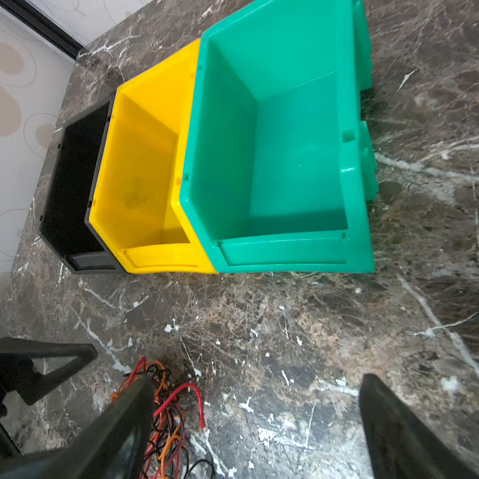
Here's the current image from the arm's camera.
Which way must the camera pan, right or left, for the yellow bin located at (x=138, y=218) to arrive at the middle of the frame?
Left
Which side of the black plastic bin located at (x=66, y=232) do I nudge, right or left, so it ends up farther from the middle of the image?
Right
